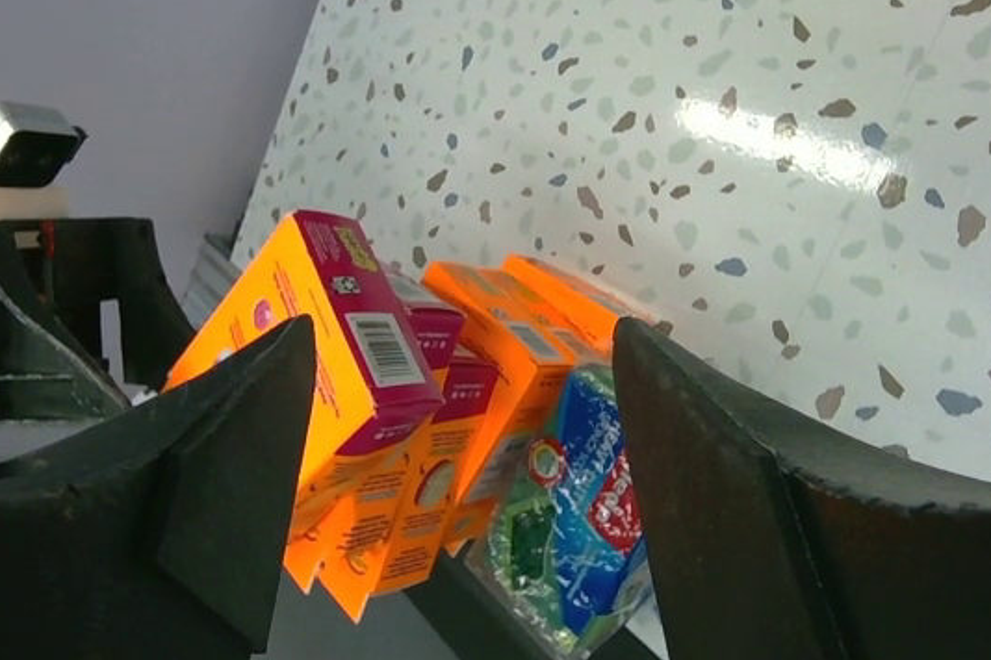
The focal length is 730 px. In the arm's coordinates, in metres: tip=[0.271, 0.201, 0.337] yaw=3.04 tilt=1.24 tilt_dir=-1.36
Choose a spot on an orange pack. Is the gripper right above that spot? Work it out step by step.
Orange pack: at (399, 564)
Where the gripper would land: (881, 386)
Offset right in the image ≈ -0.208 m
Offset up in the image ≈ -0.093 m
Image right, in the arm's axes = (cos(yaw), sin(yaw)) = (cos(3.04), sin(3.04)) = (-0.995, 0.101)
Image up, in the arm's axes = (-sin(yaw), cos(yaw)) = (-0.101, -0.995)
Move = offset right * image right + offset up * image up = -0.208 * (-0.995, 0.101) + (-0.093) * (-0.101, -0.995) = (0.216, 0.072) m
Target = tip + move = (0.271, 0.201) + (0.216, 0.072) = (0.487, 0.273) m
Length of the move = sqrt(0.216^2 + 0.072^2) = 0.228 m
Lined up (within 0.02 m)? 0.228 >= 0.02, so no
